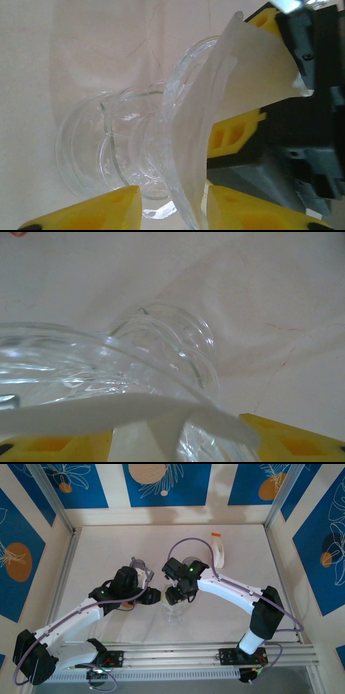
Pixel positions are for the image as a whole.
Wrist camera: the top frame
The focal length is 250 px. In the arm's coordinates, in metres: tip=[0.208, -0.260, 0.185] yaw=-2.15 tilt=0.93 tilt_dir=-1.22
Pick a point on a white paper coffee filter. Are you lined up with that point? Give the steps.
White paper coffee filter: pixel (248, 72)
Going straight down, the gripper lands at: (55, 182)
Error right in the image ≈ 0.046 m
Error up in the image ≈ 0.059 m
Image right, in the arm's axes = (cos(yaw), sin(yaw)) = (cos(-2.15), sin(-2.15)) = (-0.547, -0.837)
Image up, in the arm's axes = (-sin(yaw), cos(yaw)) = (0.837, -0.547)
Move = error right × image right + error up × image up = 0.046 × (-0.547, -0.837) + 0.059 × (0.837, -0.547) = (0.024, -0.071) m
New position = tip + move = (0.208, -0.260) + (0.024, -0.071) = (0.232, -0.331) m
Distance to move = √(0.024² + (-0.071)²) = 0.075 m
Lined up (within 0.02 m)? 0.075 ≥ 0.02, so no
